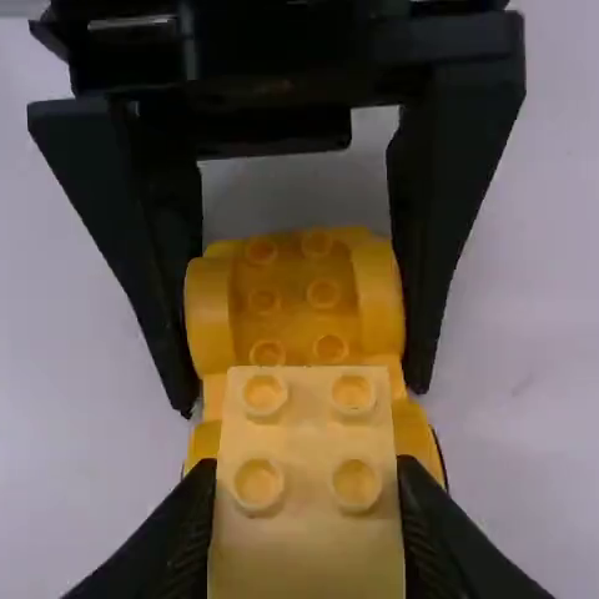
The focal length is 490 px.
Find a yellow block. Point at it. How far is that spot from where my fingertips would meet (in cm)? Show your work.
Where the fingertips would meet: pixel (311, 484), depth ~ 9.5 cm
Yellow block: pixel (305, 518), depth ~ 8.1 cm
Ahead = object depth - fingertip depth = 8.1 - 9.5 = -1.4 cm
Right of the fingertips ~ -0.1 cm
Down from the fingertips ~ 0.0 cm
Total distance = sqrt(ahead**2 + right**2 + down**2) = sqrt((-1.4)**2 + (-0.1)**2 + 0.0**2) = 1.4 cm
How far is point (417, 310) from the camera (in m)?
0.117
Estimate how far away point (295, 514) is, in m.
0.081
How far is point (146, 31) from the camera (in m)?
0.097
